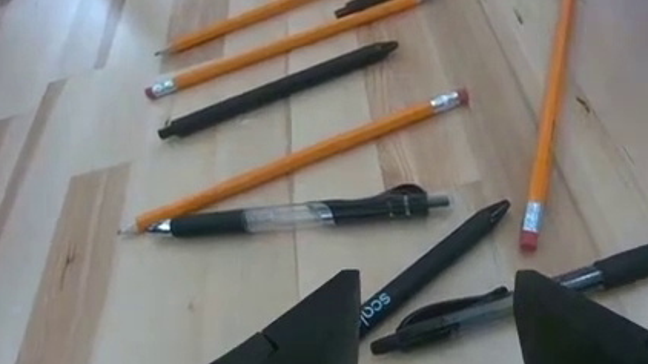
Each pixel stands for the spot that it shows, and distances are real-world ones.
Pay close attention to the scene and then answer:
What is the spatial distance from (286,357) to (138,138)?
0.866 ft

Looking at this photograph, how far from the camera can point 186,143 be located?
0.954 ft

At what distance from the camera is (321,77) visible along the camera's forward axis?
0.28 m

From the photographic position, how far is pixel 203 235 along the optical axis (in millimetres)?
245

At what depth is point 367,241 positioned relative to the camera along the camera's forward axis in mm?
214

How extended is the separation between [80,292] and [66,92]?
0.17 meters

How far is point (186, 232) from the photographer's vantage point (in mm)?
243

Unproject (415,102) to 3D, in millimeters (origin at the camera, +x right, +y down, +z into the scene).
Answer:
(48, -41, 257)

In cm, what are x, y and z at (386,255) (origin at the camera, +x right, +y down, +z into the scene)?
(2.6, 3.1, 20.7)

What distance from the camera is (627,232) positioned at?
18.0cm

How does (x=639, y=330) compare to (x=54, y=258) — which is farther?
(x=54, y=258)

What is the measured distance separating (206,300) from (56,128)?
183 millimetres

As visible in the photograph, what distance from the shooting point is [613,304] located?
16.5 cm

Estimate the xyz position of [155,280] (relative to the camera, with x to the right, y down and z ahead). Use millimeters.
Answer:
(-76, 45, 238)

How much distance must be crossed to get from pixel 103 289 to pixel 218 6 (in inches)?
8.61

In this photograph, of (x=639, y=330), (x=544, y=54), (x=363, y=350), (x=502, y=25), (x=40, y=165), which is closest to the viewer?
(x=639, y=330)

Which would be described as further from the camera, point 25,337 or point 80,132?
point 80,132

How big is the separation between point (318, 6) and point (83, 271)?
21.0 cm

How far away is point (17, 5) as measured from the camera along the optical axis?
1.541ft

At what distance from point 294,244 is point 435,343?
3.08 inches

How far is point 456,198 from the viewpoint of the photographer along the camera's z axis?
21.4 cm

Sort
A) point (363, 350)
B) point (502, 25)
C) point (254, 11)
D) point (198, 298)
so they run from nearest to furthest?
point (363, 350)
point (198, 298)
point (502, 25)
point (254, 11)

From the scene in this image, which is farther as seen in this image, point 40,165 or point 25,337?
point 40,165
